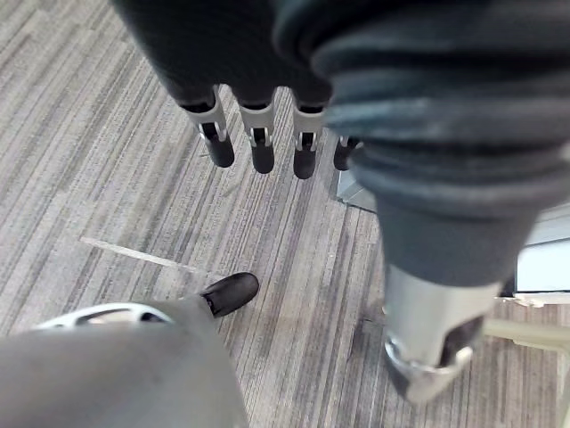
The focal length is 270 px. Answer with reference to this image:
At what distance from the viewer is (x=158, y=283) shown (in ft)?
1.737

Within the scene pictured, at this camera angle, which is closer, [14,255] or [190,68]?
[190,68]

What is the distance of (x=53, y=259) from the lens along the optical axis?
503 millimetres

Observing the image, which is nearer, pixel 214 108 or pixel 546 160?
pixel 546 160

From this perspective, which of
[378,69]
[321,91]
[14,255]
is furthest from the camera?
[14,255]

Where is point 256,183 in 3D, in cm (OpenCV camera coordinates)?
(-8.1, -8.9, 61.9)

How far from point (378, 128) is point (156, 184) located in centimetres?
59.7

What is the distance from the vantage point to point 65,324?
199 millimetres

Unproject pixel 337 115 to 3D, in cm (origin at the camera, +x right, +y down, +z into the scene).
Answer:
(1.2, -2.8, 7.2)

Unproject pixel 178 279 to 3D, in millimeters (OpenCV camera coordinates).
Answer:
(-226, 115, 539)

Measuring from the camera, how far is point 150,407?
15.1 centimetres

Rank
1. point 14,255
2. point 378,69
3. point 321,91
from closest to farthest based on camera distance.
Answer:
point 378,69 → point 321,91 → point 14,255

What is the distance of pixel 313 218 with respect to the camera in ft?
2.054

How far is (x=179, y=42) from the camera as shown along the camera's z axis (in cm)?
6.5

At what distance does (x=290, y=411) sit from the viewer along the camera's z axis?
20.69 inches

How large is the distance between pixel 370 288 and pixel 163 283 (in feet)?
1.448

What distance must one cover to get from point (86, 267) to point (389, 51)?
623mm

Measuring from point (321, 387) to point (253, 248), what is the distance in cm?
31.5

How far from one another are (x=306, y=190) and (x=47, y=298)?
0.544m

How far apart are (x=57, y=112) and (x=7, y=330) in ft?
1.422

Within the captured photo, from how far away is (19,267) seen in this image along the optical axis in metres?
0.488

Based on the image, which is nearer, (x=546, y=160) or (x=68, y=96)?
(x=546, y=160)

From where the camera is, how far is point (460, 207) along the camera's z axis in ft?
0.244
